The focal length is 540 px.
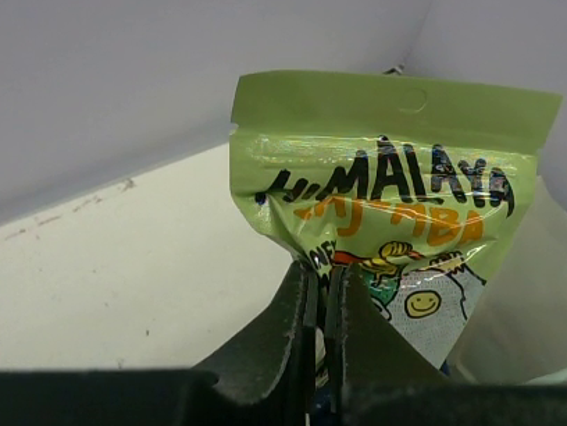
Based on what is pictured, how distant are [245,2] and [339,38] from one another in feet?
0.609

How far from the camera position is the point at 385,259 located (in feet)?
0.473

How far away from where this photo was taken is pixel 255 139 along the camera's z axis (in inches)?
5.56

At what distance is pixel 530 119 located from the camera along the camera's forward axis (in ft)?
0.471

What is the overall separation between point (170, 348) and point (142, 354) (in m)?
0.024

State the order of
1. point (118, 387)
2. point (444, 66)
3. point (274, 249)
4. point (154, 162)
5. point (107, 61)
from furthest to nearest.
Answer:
point (444, 66) → point (154, 162) → point (274, 249) → point (107, 61) → point (118, 387)

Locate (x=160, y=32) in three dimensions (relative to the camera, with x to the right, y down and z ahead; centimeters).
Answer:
(-11.4, -17.0, 52.8)

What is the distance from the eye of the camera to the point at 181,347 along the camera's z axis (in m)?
0.508

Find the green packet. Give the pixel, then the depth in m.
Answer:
[381,208], 0.138 m

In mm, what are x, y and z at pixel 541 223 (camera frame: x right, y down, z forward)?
(171, 7, 340)

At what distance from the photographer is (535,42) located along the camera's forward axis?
2.231ft

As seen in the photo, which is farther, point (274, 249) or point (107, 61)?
point (274, 249)

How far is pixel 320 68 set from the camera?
73.1 centimetres

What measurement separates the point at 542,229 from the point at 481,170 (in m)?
0.230

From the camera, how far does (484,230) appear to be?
14.5 centimetres

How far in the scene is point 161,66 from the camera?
55.8 cm

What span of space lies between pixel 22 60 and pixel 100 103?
90mm

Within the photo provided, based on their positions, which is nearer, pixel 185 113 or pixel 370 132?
pixel 370 132
